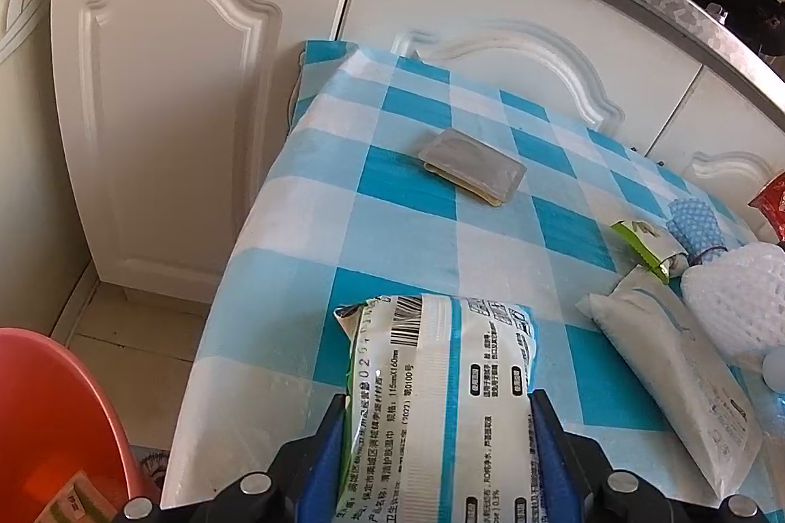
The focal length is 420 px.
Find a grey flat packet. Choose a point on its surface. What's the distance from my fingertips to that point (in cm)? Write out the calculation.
Where the fingertips would meet: pixel (439, 405), depth ≈ 13.1 cm
Grey flat packet: pixel (471, 166), depth ≈ 26.0 cm
Forward = object depth − fingertip depth = 26.0 − 13.1 = 12.9 cm
Right of the fingertips ≈ 2.1 cm
Down from the fingertips ≈ -11.9 cm
Straight-line distance = √(forward² + right² + down²) = √(12.9² + 2.1² + (-11.9)²) = 17.7 cm
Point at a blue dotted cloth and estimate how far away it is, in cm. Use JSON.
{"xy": [695, 223], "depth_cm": 29.9}
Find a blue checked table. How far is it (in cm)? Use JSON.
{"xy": [377, 206], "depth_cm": 21.4}
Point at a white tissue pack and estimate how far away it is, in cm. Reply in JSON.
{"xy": [678, 369], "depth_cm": 18.8}
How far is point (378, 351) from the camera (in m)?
0.121
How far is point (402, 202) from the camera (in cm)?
22.4
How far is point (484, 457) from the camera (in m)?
0.104
